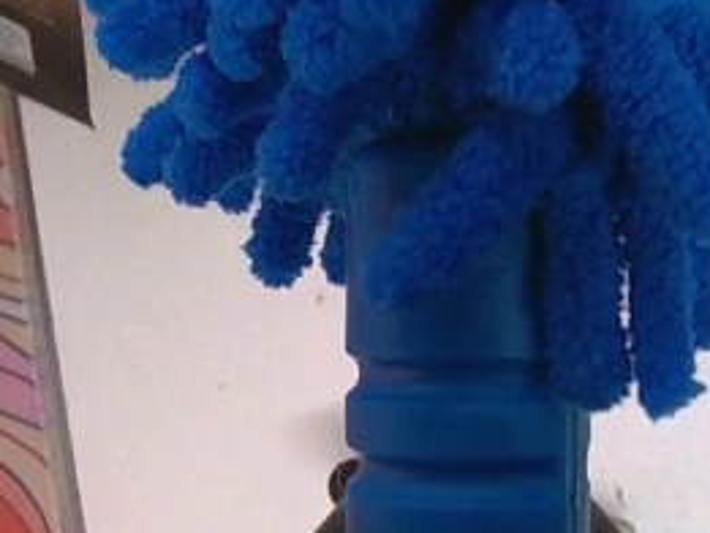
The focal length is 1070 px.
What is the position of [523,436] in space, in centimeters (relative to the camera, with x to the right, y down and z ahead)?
(1.6, 1.6, 9.9)

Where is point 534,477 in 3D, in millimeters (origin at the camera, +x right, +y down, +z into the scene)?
(17, 20, 101)

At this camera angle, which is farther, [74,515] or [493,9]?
[74,515]

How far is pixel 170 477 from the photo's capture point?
2.095 feet

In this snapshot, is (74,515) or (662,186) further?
(74,515)

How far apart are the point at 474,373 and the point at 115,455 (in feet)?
1.929

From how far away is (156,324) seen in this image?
0.660 m

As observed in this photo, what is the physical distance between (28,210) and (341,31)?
72.7cm

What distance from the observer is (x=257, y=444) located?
0.617 meters

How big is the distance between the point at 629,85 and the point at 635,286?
0.064 ft

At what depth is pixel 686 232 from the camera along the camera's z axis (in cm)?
8.9

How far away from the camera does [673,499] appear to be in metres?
0.511

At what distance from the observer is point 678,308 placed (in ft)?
0.312

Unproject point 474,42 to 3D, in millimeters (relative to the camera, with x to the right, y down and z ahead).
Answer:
(10, -19, 91)

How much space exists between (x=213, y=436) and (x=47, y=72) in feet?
0.720

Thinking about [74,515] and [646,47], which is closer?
[646,47]

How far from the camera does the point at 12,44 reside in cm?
53.9

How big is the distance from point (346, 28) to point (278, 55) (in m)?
0.013

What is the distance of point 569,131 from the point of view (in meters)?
0.093

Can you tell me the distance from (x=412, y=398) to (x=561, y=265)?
0.019 meters

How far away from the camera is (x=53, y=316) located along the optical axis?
699mm
